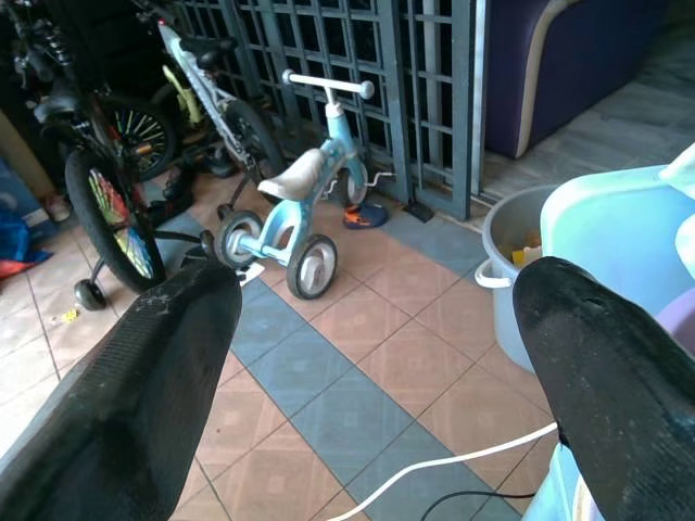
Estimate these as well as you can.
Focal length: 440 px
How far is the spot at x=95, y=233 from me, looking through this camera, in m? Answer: 1.054 meters
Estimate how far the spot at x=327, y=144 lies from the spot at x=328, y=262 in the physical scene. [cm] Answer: 35.4 centimeters
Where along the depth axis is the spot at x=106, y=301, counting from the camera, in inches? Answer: 51.9 inches
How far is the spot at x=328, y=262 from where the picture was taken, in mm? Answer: 1181 millimeters
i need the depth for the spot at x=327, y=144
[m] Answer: 1.285 meters
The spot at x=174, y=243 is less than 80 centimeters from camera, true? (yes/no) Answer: no
